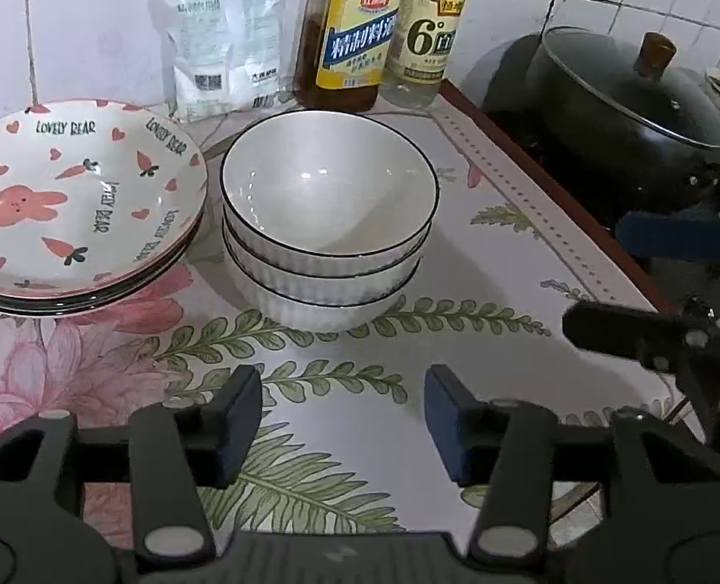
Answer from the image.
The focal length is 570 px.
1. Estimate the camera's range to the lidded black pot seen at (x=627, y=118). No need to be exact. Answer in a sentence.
Relative to the camera, the lidded black pot seen at (x=627, y=118) sits at a depth of 19 in.
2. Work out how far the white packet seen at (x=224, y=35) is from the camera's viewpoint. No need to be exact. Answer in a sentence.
The white packet seen at (x=224, y=35) has a depth from the camera of 17 in.
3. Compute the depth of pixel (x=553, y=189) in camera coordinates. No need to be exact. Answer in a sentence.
Pixel (x=553, y=189) has a depth from the camera of 21 in.
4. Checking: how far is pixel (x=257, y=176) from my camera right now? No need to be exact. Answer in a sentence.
The distance from the camera to pixel (x=257, y=176) is 13 in.
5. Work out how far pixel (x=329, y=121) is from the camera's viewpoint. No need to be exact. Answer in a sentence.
From where the picture was taken, pixel (x=329, y=121) is about 14 in away.
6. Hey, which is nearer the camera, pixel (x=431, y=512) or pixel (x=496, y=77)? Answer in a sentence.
Of pixel (x=496, y=77) and pixel (x=431, y=512), the one nearer the lens is pixel (x=431, y=512).
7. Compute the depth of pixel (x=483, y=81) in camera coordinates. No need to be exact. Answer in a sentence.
The scene depth at pixel (x=483, y=81) is 27 in.
